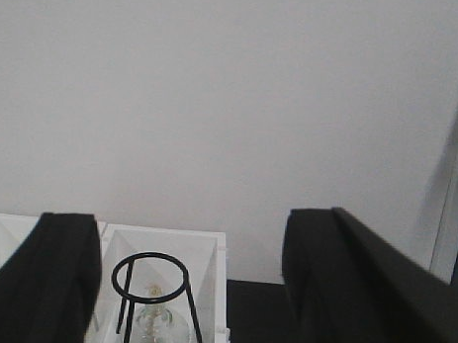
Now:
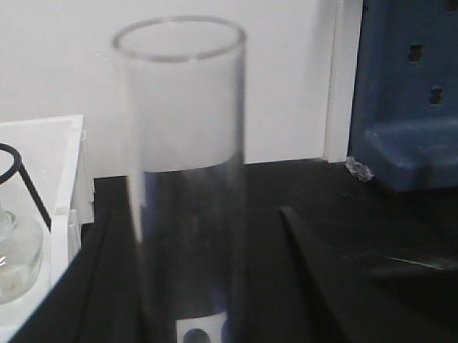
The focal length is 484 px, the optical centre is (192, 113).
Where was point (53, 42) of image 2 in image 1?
[209, 168]
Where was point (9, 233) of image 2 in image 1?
[167, 329]
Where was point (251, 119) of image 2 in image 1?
hidden
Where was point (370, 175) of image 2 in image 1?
out of view
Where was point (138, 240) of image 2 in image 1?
out of view
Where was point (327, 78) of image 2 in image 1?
[436, 232]
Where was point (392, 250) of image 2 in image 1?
out of view
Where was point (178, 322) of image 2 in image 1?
out of view
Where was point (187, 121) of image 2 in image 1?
out of view
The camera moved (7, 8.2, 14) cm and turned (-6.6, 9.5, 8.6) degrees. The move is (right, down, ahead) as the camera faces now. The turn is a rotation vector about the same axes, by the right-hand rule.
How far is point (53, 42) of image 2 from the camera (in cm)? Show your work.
Match in image 1: (209, 168)
Lens distortion: small
Without the rotation = (209, 168) rotated by (6.6, -9.5, -8.6) degrees = (133, 115)
Parallax in x = 133 - 53 = 80 px
Pixels from centre = 133 - 192 = -59 px
Depth = (focal length × move right - pixels from centre × move ahead) / parallax = (484 × 7 - (-59) × 14) / 80 = (3388 - (-826)) / 80 = 4214 / 80 = 52.7 cm
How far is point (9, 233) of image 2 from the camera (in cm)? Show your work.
Match in image 1: (167, 329)
Lens distortion: small
Without the rotation = (167, 329) rotated by (6.6, -9.5, -8.6) degrees = (116, 275)
Parallax in x = 116 - 9 = 107 px
Pixels from centre = 116 - 192 = -76 px
Depth = (focal length × move right - pixels from centre × move ahead) / parallax = (484 × 7 - (-76) × 14) / 107 = (3388 - (-1064)) / 107 = 4452 / 107 = 41.6 cm
